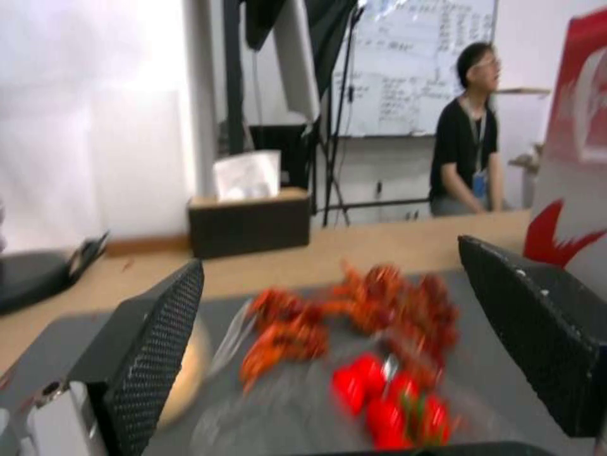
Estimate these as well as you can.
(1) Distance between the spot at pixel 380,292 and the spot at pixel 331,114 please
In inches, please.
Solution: Roughly 89.8 inches
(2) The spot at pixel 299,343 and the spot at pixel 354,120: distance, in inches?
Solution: Roughly 98.1 inches
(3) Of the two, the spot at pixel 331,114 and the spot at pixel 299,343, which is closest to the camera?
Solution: The spot at pixel 299,343
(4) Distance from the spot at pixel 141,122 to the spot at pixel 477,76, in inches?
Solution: Roughly 77.0 inches
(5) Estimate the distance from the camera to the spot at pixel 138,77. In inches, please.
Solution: Roughly 22.9 inches
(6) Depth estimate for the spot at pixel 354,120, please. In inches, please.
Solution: Roughly 104.2 inches
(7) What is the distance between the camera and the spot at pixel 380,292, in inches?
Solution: Roughly 15.9 inches
